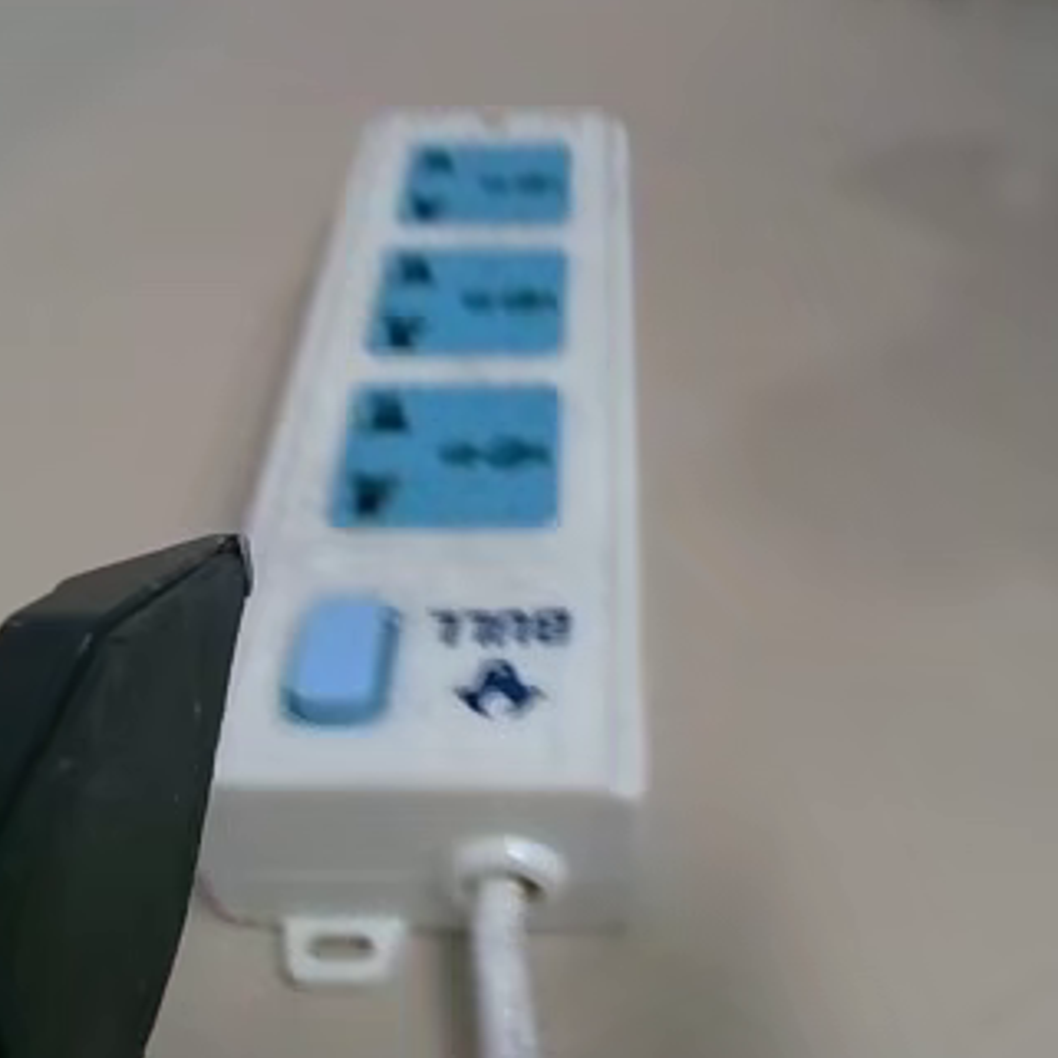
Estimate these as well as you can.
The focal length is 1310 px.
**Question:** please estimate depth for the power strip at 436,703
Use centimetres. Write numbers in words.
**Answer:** Sixteen centimetres.

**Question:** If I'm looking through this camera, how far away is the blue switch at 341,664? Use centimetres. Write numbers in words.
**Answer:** Sixteen centimetres.

